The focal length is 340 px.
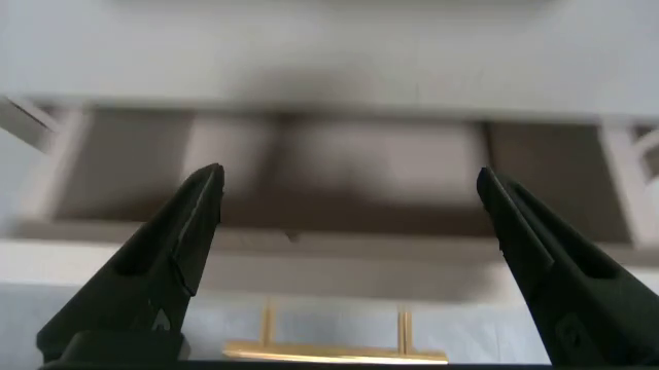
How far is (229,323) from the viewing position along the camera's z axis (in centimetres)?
62.9

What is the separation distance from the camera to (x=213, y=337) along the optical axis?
0.622m

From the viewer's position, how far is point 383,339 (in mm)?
609
